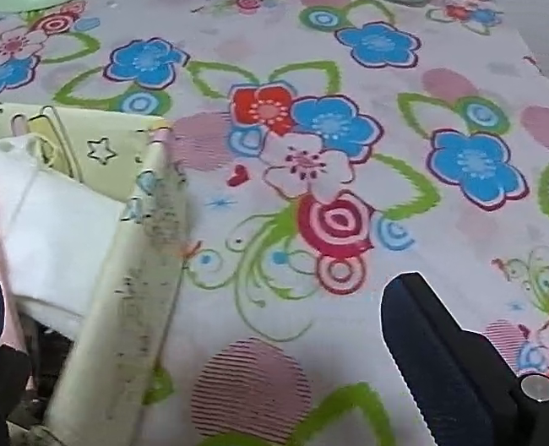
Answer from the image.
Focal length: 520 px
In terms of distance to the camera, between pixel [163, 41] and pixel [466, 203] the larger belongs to pixel [163, 41].
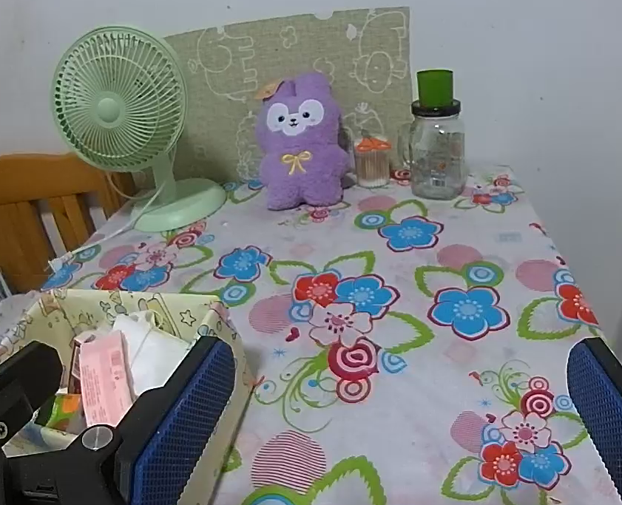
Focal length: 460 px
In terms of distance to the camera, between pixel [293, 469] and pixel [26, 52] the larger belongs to pixel [26, 52].
